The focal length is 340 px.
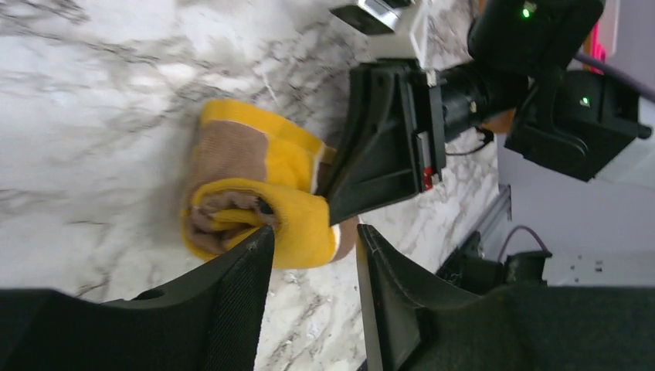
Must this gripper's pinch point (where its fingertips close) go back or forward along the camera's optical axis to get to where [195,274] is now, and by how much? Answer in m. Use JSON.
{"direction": "back", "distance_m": 0.060}

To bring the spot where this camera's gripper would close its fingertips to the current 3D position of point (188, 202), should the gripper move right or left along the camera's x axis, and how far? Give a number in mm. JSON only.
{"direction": "left", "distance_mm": 71}

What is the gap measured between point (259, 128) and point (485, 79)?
0.593 feet

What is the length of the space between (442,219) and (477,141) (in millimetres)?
193

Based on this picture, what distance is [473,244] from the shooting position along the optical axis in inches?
23.81

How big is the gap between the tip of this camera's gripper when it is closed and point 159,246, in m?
0.105

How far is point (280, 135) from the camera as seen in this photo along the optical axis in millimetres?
234

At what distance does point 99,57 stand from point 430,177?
220mm

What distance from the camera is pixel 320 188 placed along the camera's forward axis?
0.264 m

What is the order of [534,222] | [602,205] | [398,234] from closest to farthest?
[398,234] → [602,205] → [534,222]

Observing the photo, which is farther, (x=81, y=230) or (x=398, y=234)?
(x=398, y=234)

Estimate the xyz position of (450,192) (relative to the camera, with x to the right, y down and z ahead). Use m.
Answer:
(0.189, 0.004, 0.525)

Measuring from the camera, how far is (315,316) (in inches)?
12.00

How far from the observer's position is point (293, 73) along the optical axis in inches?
10.44

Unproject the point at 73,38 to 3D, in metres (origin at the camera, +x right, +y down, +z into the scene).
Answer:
(-0.123, -0.073, 0.159)

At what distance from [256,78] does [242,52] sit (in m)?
0.019

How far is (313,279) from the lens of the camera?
0.981ft

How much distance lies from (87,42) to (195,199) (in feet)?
0.303

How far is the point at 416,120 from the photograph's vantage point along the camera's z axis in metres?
0.244

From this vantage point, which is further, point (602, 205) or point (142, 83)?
point (602, 205)

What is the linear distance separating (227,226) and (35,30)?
12.5 cm

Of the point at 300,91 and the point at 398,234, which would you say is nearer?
the point at 300,91

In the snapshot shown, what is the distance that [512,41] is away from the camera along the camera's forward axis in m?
0.233

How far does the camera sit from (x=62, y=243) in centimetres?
16.1

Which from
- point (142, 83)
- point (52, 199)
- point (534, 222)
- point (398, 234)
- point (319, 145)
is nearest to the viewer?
point (52, 199)

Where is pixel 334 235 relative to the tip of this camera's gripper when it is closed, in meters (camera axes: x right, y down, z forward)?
(0.011, 0.016, 0.107)

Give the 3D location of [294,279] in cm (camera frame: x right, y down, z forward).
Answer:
(-3.0, 7.5, 28.1)
